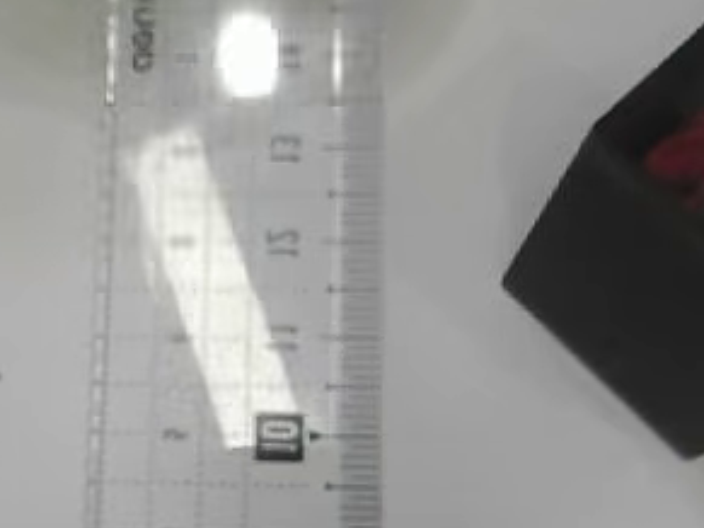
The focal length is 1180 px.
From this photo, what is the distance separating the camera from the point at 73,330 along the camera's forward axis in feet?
1.120

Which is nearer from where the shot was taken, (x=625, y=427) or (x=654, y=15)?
(x=625, y=427)

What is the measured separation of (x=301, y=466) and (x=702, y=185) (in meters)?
0.242

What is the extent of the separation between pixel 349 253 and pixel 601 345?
0.211 metres

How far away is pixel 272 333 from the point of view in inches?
4.65

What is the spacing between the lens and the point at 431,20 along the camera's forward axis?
0.375 meters

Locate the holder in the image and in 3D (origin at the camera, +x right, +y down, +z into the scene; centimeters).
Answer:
[668, 342], at (7.4, 1.9, 28.6)

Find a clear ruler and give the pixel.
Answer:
(233, 352)

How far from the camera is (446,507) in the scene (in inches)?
13.02

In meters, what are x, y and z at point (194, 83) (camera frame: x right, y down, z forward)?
(-0.017, -0.019, 0.125)

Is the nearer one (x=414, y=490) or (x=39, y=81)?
(x=414, y=490)

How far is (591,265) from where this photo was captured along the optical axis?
288 millimetres

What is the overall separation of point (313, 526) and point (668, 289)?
0.562 feet

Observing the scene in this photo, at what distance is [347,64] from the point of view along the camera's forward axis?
126mm

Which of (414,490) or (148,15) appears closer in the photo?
(148,15)

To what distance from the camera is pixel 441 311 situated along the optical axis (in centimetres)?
34.7

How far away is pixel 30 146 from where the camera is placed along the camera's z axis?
35.9 centimetres

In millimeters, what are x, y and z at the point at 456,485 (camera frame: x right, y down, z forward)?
(29, 62, 333)

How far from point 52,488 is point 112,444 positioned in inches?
8.91
